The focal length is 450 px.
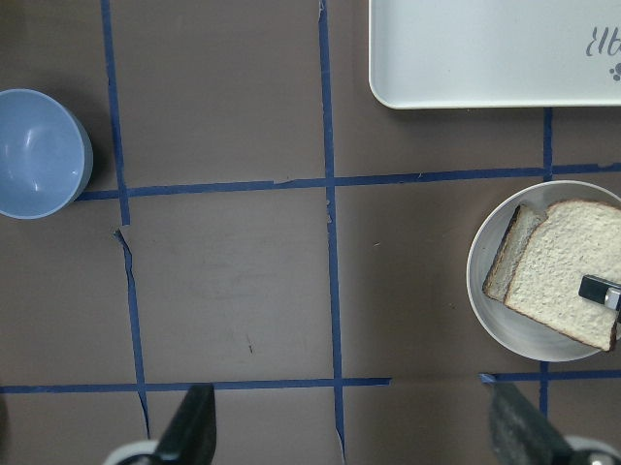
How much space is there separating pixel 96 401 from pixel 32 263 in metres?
0.186

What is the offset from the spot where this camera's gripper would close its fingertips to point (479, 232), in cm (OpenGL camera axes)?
(16.5, 6.0, -31.9)

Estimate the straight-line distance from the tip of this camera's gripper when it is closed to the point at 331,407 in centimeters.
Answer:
41.0

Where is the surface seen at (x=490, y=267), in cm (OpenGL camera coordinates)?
(19.7, -3.7, -50.0)

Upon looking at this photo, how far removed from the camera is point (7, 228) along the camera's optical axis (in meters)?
0.533

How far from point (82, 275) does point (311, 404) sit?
1.032ft

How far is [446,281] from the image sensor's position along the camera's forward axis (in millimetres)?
517

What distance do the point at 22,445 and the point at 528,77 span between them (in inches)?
29.44

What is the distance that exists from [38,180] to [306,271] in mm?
323

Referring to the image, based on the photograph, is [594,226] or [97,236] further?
[97,236]

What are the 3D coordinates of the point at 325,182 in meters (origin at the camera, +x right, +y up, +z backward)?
(0.014, 0.059, -0.510)

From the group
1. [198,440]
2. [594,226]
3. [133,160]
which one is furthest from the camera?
[133,160]

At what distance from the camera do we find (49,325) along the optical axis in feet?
1.792

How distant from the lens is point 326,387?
0.539 m

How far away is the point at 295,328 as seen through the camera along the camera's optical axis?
0.532 metres

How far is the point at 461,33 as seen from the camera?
0.482m

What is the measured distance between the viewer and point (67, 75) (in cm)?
50.9

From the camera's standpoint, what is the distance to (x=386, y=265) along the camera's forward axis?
0.518 m

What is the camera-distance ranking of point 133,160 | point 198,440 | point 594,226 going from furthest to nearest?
point 133,160
point 594,226
point 198,440

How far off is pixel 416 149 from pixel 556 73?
167 mm

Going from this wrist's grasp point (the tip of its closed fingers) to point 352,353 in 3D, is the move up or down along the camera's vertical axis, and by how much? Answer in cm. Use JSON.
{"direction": "down", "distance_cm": 8.3}

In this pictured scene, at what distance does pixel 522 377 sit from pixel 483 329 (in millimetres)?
74

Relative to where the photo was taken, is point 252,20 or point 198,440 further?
point 252,20

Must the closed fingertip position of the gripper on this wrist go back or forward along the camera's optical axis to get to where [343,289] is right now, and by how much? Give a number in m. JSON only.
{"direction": "forward", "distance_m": 0.363}

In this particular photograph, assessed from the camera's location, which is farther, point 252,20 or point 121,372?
point 121,372

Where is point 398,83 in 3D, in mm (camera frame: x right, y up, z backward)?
(93, 164, -490)

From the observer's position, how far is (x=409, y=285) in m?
0.519
